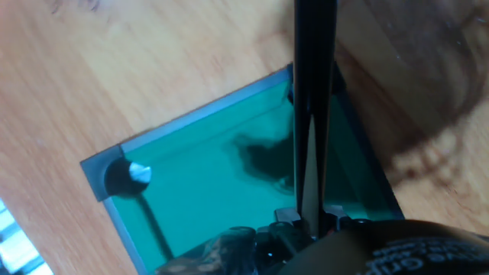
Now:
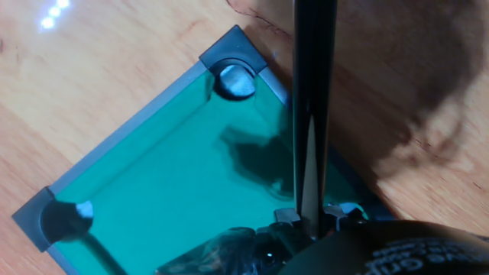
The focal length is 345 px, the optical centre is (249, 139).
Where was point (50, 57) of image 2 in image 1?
[139, 28]
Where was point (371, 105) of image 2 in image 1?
[416, 146]
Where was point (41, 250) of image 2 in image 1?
[98, 200]
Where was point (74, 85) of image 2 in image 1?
[153, 59]
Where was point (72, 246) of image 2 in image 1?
[126, 202]
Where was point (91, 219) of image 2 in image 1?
[146, 184]
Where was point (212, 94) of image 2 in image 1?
[286, 100]
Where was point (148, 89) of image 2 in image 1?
[219, 80]
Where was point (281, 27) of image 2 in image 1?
[354, 55]
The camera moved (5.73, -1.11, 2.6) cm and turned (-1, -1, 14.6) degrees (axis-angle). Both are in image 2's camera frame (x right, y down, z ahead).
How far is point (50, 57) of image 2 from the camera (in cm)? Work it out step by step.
Match in image 1: (139, 28)
Lens distortion: small
Without the rotation = (139, 28) rotated by (1, 1, -14.6) degrees = (120, 53)
Disparity in x = 120 - 50 = 70 px
Pixels from centre = 120 - 249 = -129 px
Depth = (focal length * move right - pixels from centre * move ahead) / disparity = (345 * 5.73 - (-129) * 2.6) / 70 = (1976.85 - (-335.4)) / 70 = 2312.25 / 70 = 33.0 cm
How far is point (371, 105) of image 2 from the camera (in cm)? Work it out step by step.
Match in image 1: (416, 146)
Lens distortion: small
Without the rotation = (416, 146) rotated by (1, 1, -14.6) degrees = (419, 97)
Disparity in x = 419 - 371 = 48 px
Pixels from centre = 419 - 249 = 170 px
Depth = (focal length * move right - pixels from centre * move ahead) / disparity = (345 * 5.73 - 170 * 2.6) / 48 = (1976.85 - 442) / 48 = 1534.85 / 48 = 32.0 cm
